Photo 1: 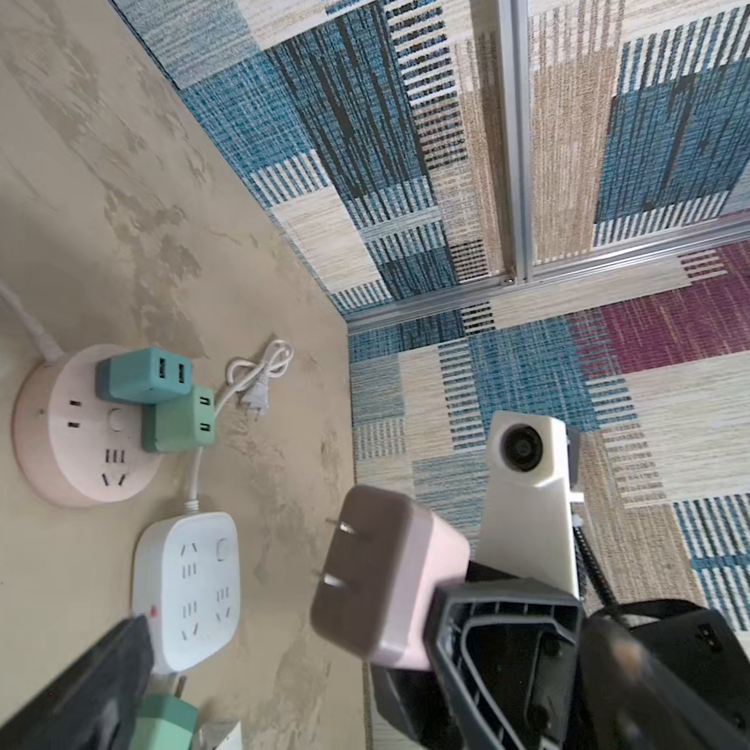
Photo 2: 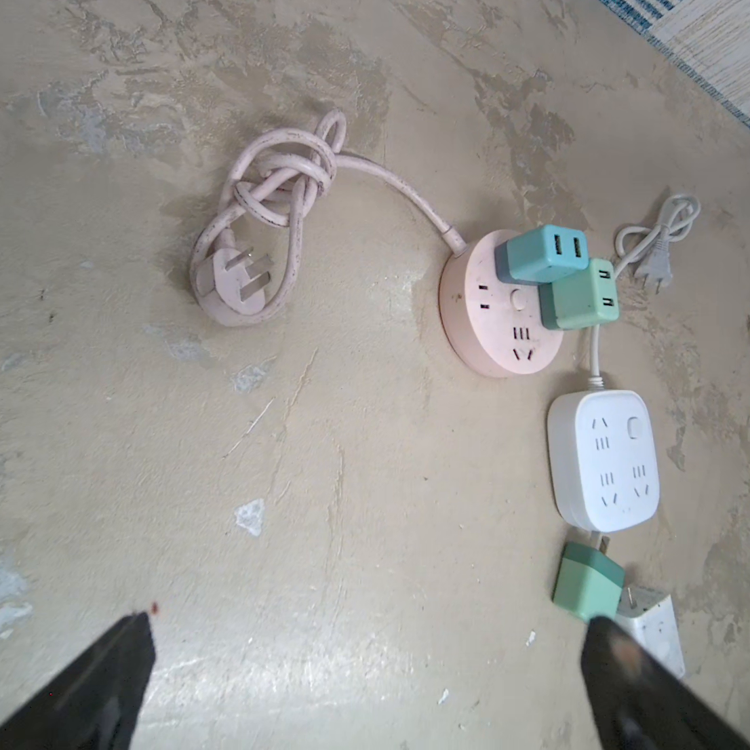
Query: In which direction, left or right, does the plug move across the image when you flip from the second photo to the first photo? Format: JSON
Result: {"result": "right"}
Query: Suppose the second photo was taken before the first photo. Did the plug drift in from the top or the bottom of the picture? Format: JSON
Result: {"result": "the top"}
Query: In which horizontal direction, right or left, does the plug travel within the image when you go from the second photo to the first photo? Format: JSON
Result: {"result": "right"}
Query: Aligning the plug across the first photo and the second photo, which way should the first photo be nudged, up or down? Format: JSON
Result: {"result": "up"}
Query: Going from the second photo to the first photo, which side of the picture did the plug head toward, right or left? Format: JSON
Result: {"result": "right"}
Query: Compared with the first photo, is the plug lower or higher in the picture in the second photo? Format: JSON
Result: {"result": "higher"}
